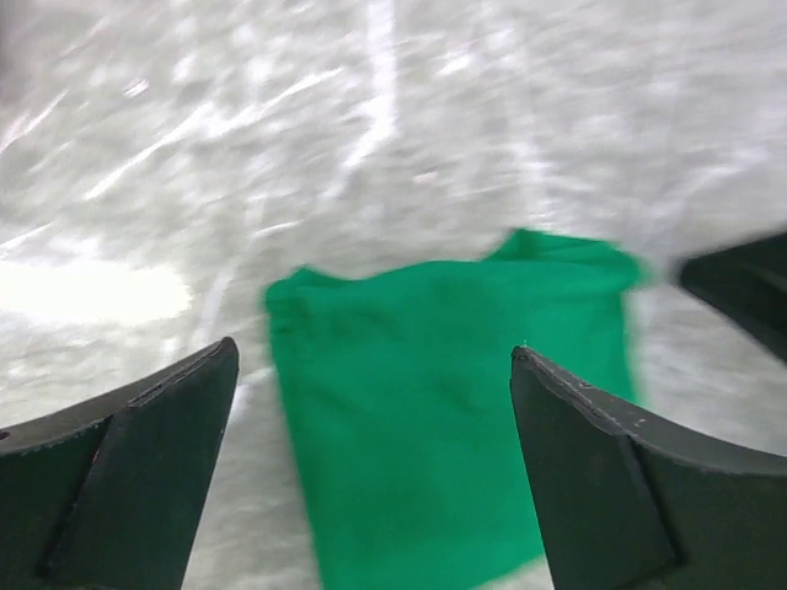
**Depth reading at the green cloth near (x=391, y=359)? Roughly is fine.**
30 cm

